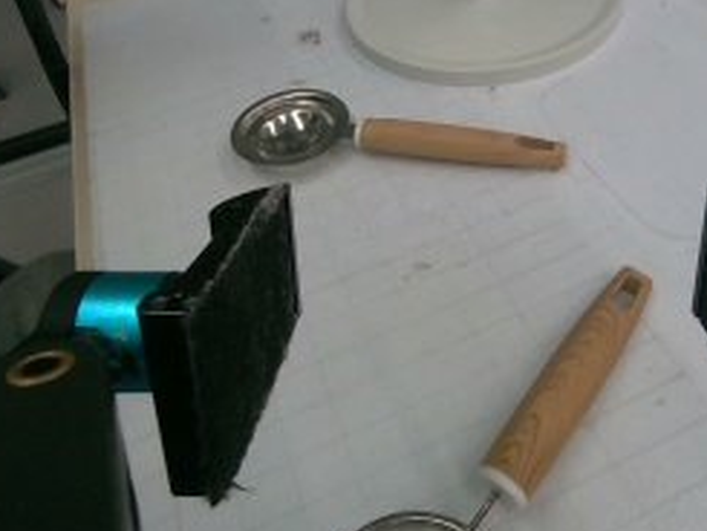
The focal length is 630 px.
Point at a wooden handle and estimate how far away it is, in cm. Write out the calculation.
Position in the image: (546, 419)
Edges: (547, 367), (593, 397)
Apparent size = √((593 − 547)² + (397 − 367)²) = 55 px
Real size ≈ 2.1 cm
Distance from the camera = focal length × real size / apparent size = 630 × 2.1 / 55 = 24.1 cm
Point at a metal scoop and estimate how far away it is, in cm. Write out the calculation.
Position in the image: (298, 122)
Edges: (235, 125), (500, 131)
Apparent size = √((500 − 235)² + (131 − 125)²) = 265 px
Real size ≈ 16.6 cm
Distance from the camera = focal length × real size / apparent size = 630 × 16.6 / 265 = 39.5 cm
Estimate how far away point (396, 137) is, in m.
0.363
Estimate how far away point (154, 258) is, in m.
0.346
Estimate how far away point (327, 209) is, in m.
0.355
